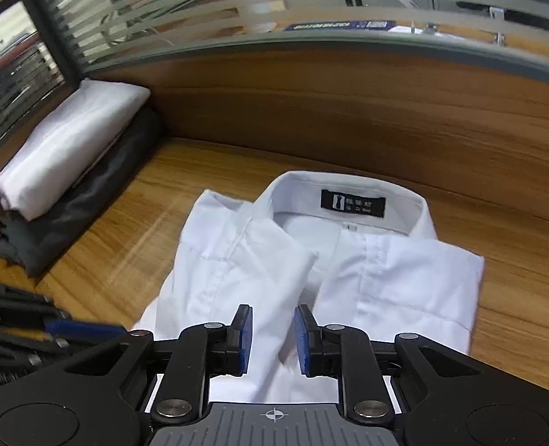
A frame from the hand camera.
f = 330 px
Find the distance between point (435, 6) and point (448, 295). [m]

0.197 metres

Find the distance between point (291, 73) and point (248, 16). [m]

0.071 metres

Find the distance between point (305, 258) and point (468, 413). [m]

0.180 metres

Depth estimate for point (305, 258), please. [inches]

8.9 inches

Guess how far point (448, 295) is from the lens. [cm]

18.0 centimetres

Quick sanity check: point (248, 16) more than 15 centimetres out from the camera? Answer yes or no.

yes

